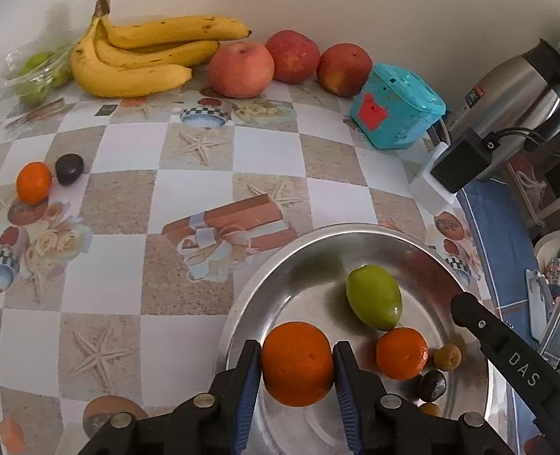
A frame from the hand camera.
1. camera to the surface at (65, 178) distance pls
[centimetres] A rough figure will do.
19
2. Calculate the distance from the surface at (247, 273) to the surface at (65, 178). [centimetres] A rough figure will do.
18
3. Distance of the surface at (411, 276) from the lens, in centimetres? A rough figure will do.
22
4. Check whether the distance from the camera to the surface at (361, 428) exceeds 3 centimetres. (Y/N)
Y
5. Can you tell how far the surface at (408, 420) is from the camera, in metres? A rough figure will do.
0.06
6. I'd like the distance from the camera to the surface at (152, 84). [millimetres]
255
